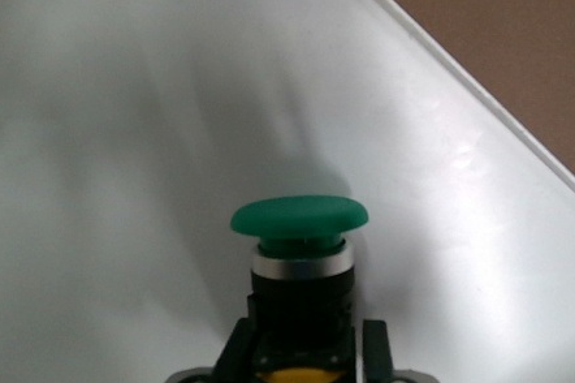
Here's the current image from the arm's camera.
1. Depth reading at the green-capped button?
0.141m
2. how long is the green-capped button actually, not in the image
0.038m
